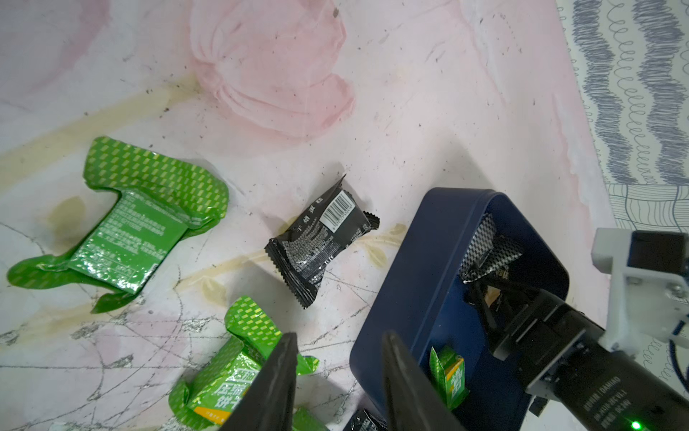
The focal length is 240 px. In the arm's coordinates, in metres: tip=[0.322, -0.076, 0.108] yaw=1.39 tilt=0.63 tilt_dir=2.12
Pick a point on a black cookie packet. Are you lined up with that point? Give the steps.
Black cookie packet: pixel (333, 222)
Spot straight below the gripper: (286, 285)
Offset right in the image ≈ 0.031 m
Offset up in the image ≈ 0.038 m
Image right, in the arm's axes = (cos(yaw), sin(yaw)) = (cos(1.39), sin(1.39)) = (0.180, 0.984)
Image up, in the arm's axes = (-sin(yaw), cos(yaw)) = (-0.984, 0.180)
Move = offset right · image right + offset up · image up = 0.031 · (0.180, 0.984) + 0.038 · (-0.984, 0.180) = (-0.032, 0.037) m
Target = tip + move = (0.322, -0.076) + (-0.032, 0.037) = (0.290, -0.039) m
Length of the move = √((-0.032)² + 0.037²) = 0.049 m
Lined up (within 0.02 m)? 0.049 ≥ 0.02, so no
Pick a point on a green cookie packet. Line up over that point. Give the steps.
Green cookie packet: pixel (204, 401)
Spot straight below the gripper: (286, 285)
Offset right in the image ≈ -0.049 m
Offset up in the image ≈ -0.060 m
Image right, in the arm's axes = (cos(yaw), sin(yaw)) = (cos(1.39), sin(1.39)) = (0.180, 0.984)
Image up, in the arm's axes = (-sin(yaw), cos(yaw)) = (-0.984, 0.180)
Move = offset right · image right + offset up · image up = -0.049 · (0.180, 0.984) + (-0.060) · (-0.984, 0.180) = (0.050, -0.059) m
Target = tip + move = (0.322, -0.076) + (0.050, -0.059) = (0.372, -0.135) m
Length of the move = √(0.050² + (-0.059)²) = 0.077 m
Lined up before the move (within 0.02 m)? 0.077 ≥ 0.02, so no
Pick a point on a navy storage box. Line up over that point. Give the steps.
Navy storage box: pixel (420, 307)
Spot straight below the gripper: (286, 285)
Offset right in the image ≈ 0.092 m
Offset up in the image ≈ -0.023 m
Image right, in the arm's axes = (cos(yaw), sin(yaw)) = (cos(1.39), sin(1.39)) = (0.180, 0.984)
Image up, in the arm's axes = (-sin(yaw), cos(yaw)) = (-0.984, 0.180)
Move = offset right · image right + offset up · image up = 0.092 · (0.180, 0.984) + (-0.023) · (-0.984, 0.180) = (0.039, 0.086) m
Target = tip + move = (0.322, -0.076) + (0.039, 0.086) = (0.361, 0.010) m
Length of the move = √(0.039² + 0.086²) = 0.094 m
Lined up before the move (within 0.02 m)? 0.094 ≥ 0.02, so no
